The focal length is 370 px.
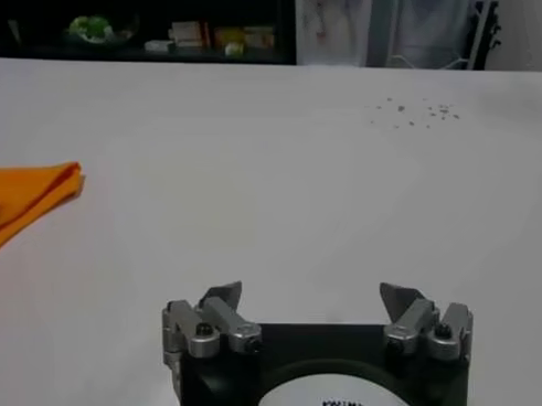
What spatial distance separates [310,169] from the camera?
37.8 cm

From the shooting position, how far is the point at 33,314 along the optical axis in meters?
0.26

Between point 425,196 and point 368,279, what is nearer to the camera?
point 368,279

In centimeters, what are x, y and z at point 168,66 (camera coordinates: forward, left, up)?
(64.7, 17.7, 23.6)

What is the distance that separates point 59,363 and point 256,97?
15.77 inches

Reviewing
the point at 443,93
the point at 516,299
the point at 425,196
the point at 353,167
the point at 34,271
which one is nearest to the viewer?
the point at 516,299

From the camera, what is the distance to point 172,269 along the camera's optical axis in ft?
0.94

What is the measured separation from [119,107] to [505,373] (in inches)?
20.86

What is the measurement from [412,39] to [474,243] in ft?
5.59

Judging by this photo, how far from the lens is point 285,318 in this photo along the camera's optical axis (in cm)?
24.4

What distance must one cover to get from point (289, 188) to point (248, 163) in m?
0.06

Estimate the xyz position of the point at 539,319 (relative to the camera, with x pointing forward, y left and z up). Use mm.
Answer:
(227, -177, -77)

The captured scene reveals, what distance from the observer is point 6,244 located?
32.2 cm

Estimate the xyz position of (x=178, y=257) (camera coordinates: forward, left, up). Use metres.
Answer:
(0.295, 0.073, -0.043)

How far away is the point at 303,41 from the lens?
1495 mm

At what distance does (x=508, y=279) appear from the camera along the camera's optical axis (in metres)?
0.25

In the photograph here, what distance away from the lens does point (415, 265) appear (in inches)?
10.63

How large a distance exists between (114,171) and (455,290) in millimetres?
346

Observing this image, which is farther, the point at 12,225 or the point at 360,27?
the point at 360,27

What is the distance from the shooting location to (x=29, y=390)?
22.2 cm

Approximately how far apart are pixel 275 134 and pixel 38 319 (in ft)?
0.96

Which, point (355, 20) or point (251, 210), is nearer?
point (251, 210)

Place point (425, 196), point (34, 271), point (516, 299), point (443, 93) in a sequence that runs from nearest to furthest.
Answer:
1. point (516, 299)
2. point (34, 271)
3. point (425, 196)
4. point (443, 93)
